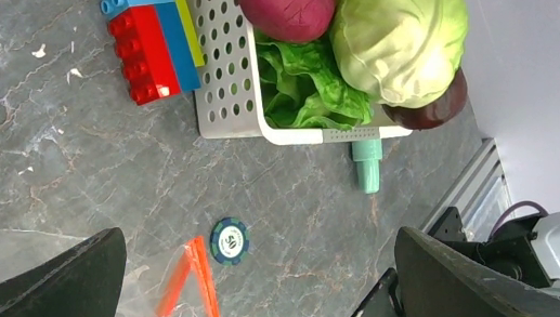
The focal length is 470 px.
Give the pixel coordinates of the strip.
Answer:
(206,294)

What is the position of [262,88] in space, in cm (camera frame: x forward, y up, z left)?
(36.2, 5.4, 1.4)

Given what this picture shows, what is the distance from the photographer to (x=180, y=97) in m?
0.37

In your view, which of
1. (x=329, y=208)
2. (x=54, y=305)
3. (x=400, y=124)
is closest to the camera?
(x=54, y=305)

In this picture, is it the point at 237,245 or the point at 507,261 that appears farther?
the point at 507,261

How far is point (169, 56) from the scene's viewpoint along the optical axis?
0.33 m

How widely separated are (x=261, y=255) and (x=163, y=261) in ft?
0.35

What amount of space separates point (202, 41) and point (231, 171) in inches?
4.32

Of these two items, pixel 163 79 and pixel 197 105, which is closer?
pixel 163 79

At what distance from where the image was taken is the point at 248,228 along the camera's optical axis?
0.41 m

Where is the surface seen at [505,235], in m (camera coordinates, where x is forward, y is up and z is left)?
(0.540, -0.089, -0.258)

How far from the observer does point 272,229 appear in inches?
16.93

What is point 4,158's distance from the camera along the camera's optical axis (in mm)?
277

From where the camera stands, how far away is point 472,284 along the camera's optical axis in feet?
0.32

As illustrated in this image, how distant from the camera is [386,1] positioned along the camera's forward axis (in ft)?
1.02

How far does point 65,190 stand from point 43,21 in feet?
0.37

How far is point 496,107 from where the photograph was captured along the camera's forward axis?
0.80m

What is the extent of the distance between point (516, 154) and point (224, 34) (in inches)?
25.74
